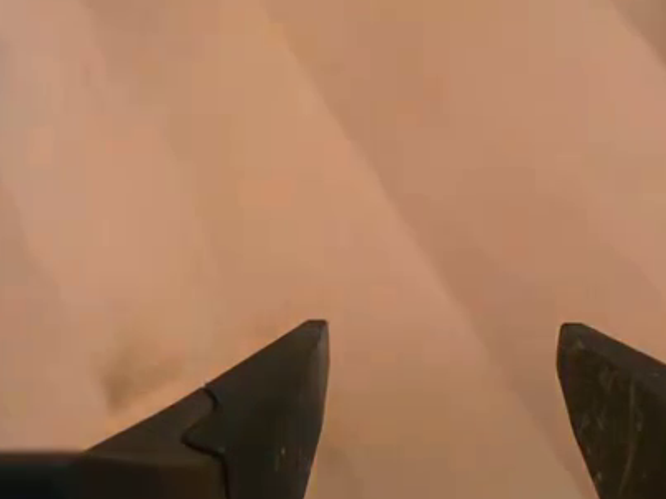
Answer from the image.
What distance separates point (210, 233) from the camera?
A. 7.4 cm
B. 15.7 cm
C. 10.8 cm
B.
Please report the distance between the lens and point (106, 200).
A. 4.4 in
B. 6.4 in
B.
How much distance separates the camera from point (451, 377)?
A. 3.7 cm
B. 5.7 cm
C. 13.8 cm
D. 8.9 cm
C.
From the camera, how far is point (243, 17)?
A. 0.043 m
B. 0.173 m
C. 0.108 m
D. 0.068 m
B.
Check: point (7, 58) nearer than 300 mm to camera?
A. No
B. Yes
B.
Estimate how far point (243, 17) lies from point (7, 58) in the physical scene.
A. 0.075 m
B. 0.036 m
A.
